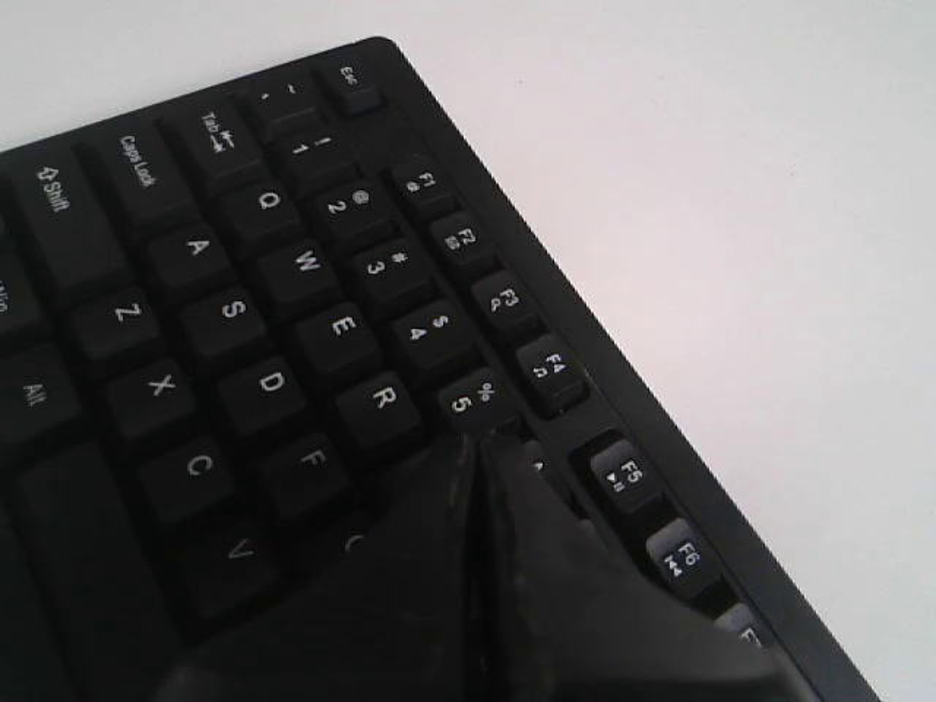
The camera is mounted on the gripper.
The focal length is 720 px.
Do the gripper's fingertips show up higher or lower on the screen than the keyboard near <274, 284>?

Lower.

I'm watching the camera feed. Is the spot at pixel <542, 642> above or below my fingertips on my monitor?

Below.

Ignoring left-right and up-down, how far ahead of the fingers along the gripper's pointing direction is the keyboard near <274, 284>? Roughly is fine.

0.06 metres.

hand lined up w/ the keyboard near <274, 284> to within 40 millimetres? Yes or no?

No.

